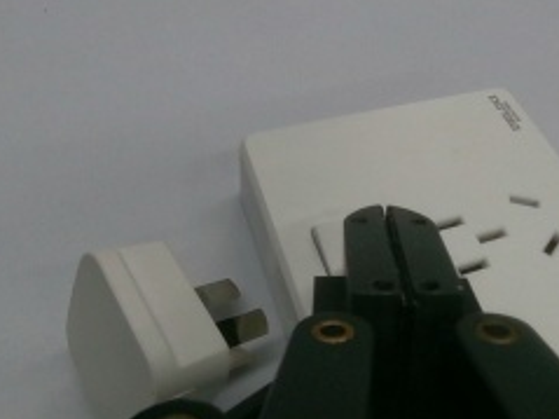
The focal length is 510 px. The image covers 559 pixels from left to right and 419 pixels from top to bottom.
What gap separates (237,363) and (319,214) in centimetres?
4.2

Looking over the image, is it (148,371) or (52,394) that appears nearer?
(148,371)

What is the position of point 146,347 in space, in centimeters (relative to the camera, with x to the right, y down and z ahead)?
(-2.3, 2.4, 9.2)

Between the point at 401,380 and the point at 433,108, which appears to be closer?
the point at 401,380

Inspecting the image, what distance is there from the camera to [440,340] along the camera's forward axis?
0.240 feet

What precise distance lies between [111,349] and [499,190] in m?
0.100

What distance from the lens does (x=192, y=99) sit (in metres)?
0.181

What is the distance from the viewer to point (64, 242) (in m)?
0.147

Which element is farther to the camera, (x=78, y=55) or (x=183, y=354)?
(x=78, y=55)

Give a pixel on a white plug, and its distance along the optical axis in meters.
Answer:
(148, 328), 0.094 meters

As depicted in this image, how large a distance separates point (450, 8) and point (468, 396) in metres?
0.199

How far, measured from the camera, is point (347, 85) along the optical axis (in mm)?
188

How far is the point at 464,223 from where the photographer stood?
0.122m

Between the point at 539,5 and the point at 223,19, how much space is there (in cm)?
14.3

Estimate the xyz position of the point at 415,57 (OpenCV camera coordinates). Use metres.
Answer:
(0.054, -0.060, 0.199)

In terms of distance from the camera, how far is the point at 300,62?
19.4 cm

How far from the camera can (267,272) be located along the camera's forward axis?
0.443 feet

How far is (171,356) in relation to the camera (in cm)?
9.3
